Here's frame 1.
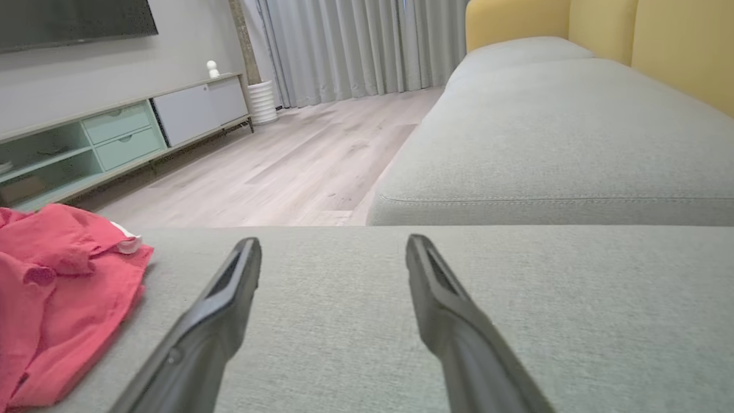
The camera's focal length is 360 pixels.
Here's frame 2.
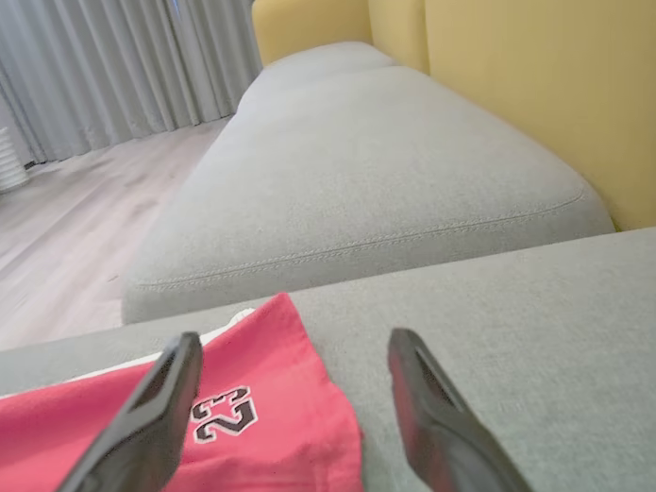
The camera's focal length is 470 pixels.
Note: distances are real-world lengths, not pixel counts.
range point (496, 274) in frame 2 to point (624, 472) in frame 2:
17.3 cm
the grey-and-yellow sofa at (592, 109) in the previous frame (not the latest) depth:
68.3 cm
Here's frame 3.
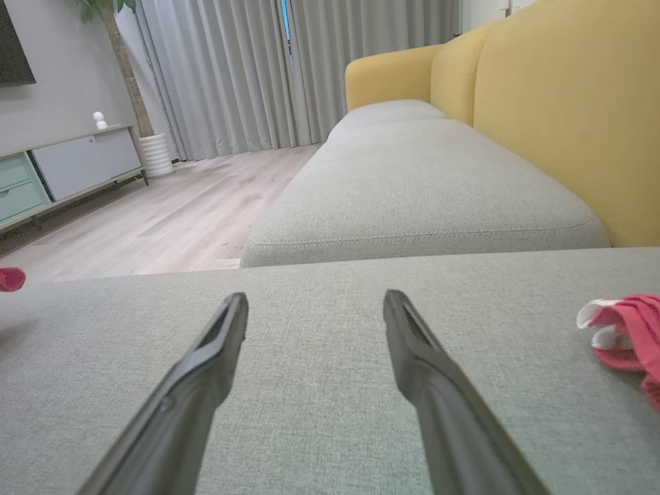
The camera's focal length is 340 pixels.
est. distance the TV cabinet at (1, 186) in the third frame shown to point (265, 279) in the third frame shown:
220.4 cm
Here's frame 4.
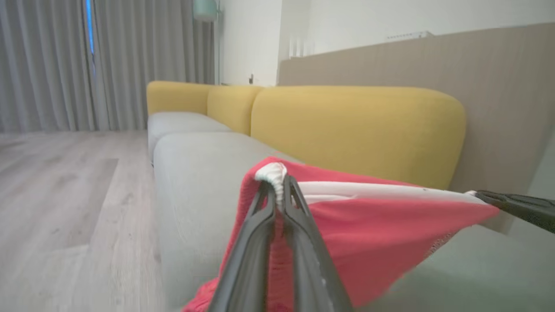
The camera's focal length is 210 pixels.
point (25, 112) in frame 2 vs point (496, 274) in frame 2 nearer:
point (496, 274) in frame 2
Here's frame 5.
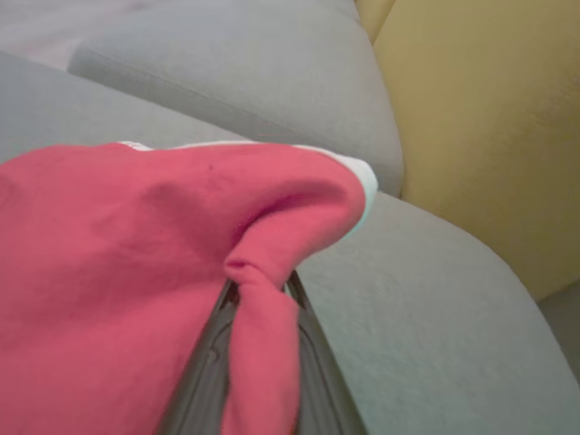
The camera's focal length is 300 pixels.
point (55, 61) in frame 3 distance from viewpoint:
242.5 cm
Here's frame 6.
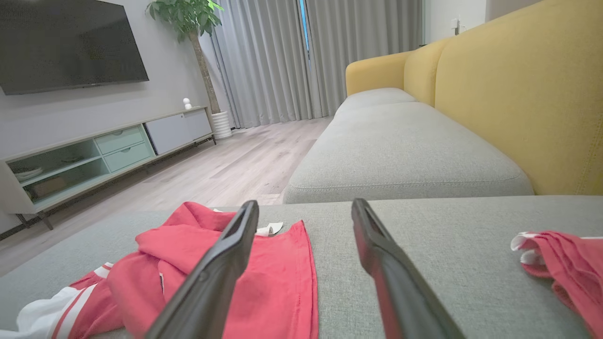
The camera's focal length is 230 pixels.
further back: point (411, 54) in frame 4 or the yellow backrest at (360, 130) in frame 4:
point (411, 54) in frame 4
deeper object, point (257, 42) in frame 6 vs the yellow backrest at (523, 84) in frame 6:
point (257, 42) in frame 6
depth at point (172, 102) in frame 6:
289.8 cm
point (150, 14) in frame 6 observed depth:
269.3 cm
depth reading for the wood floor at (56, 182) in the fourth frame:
125.4 cm
